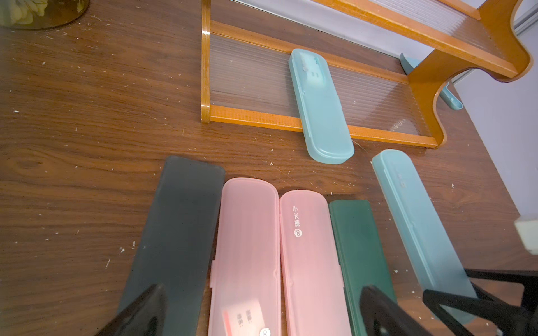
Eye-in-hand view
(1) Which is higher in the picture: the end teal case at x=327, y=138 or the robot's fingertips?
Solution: the end teal case at x=327, y=138
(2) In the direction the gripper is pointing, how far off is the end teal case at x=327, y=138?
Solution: about 0.222 m
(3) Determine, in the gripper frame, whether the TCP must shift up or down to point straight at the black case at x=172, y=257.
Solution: down
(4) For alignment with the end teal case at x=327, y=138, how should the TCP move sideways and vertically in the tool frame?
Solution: right: 0.090 m, up: 0.012 m
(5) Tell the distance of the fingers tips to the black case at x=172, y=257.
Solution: about 0.130 m
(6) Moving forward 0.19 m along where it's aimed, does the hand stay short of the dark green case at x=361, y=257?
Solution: no
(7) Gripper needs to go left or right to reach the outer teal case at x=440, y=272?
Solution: right
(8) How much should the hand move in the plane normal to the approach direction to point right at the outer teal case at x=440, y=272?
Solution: right: 0.209 m, down: 0.108 m
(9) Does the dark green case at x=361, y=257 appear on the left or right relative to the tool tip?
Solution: right
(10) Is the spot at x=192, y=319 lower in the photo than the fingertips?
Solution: yes
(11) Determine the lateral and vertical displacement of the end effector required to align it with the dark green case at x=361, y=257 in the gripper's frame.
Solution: right: 0.124 m, down: 0.111 m
